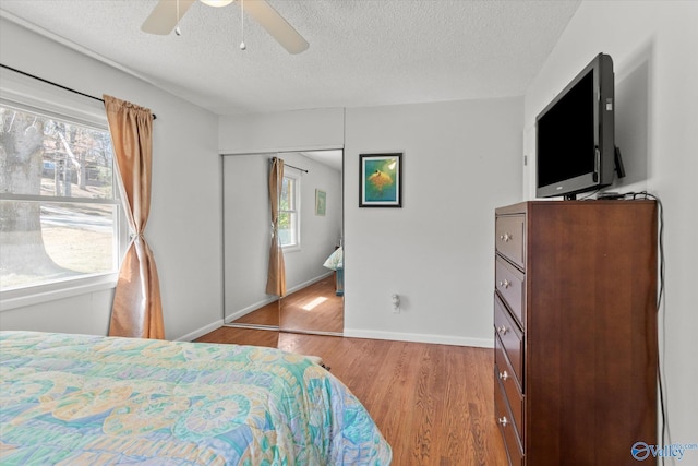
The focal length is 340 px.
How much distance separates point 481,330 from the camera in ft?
11.1

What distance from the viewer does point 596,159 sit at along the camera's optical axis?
1.21 meters

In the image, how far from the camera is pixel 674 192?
1.08 m

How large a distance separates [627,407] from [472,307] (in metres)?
2.31

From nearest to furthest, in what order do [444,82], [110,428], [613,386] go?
[110,428], [613,386], [444,82]

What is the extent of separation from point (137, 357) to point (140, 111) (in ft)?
7.29

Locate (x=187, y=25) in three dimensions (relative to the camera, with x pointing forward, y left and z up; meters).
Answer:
(2.10, 0.99, 1.26)

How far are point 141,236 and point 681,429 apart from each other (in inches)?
129

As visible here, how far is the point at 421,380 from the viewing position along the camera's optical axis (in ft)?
8.77

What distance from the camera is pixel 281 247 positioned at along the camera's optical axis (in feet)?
12.8

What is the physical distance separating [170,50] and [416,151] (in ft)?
7.40

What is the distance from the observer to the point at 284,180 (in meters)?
3.86

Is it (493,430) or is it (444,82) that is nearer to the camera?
(493,430)

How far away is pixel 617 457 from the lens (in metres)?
1.13

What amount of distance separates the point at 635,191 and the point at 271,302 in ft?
11.4

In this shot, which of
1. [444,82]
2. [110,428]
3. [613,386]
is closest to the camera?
[110,428]

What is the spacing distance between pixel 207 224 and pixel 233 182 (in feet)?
1.89

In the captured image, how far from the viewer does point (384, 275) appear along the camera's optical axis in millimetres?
3611

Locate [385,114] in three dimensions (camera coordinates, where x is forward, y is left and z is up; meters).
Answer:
(3.56, -0.38, 1.23)

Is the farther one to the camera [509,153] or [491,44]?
[509,153]

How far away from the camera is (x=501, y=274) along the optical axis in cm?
178

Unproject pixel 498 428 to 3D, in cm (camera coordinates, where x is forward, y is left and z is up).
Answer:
(203, -88, -115)

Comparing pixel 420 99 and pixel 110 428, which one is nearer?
pixel 110 428
